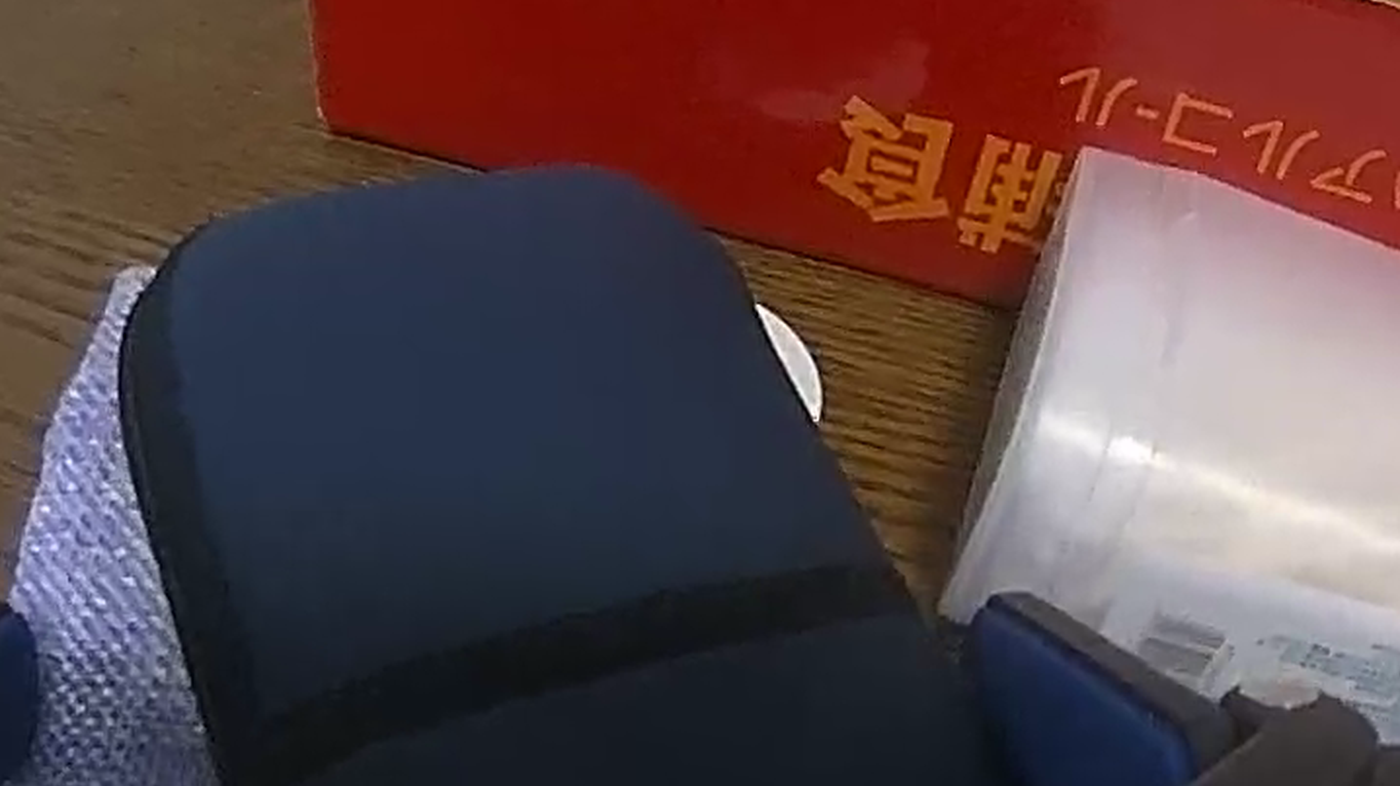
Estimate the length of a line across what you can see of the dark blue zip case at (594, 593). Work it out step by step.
True size ~ 6.5 cm
Opposite edges: (199, 705), (867, 516)
Apparent size = sqrt((867 - 199)**2 + (705 - 516)**2) = 694 px
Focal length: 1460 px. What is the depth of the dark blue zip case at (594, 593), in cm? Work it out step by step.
Distance = focal length * true size / apparent size = 1460 * 6.5 / 694 = 13.7 cm
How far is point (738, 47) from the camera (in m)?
0.202
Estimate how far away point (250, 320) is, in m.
0.152
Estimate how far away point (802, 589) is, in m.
0.128
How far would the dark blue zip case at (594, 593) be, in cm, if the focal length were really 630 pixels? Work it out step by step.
Distance = focal length * true size / apparent size = 630 * 6.5 / 694 = 5.9 cm
